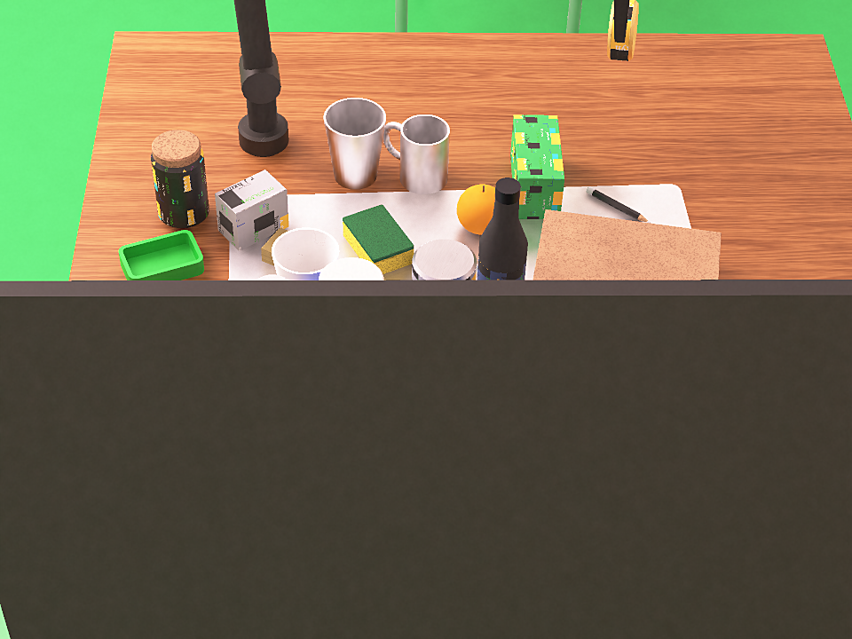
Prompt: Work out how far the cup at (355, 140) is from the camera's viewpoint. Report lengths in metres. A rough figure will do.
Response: 2.2

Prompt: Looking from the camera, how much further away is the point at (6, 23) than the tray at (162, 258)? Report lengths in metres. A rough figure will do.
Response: 1.6

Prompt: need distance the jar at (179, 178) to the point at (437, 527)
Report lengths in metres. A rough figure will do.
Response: 0.7

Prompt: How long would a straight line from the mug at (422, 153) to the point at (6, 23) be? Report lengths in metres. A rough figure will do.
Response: 1.9

